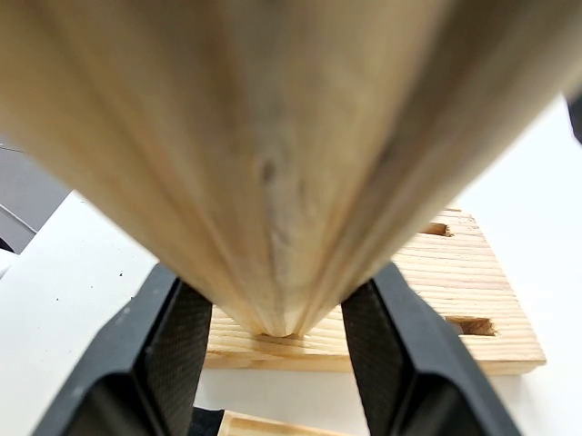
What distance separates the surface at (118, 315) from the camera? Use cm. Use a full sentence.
Measured from the camera, the surface at (118, 315) is 6.2 centimetres away.
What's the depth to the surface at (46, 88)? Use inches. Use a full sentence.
The surface at (46, 88) appears at a camera distance of 1.4 inches.
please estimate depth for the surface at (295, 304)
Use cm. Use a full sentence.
In this image, the depth of the surface at (295, 304) is roughly 7.8 centimetres.
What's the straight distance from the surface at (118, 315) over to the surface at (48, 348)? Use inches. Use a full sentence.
Measured point to point, the surface at (118, 315) and the surface at (48, 348) are 5.9 inches apart.
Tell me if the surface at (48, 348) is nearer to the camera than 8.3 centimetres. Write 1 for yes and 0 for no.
0
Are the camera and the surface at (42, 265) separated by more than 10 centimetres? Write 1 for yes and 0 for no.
1
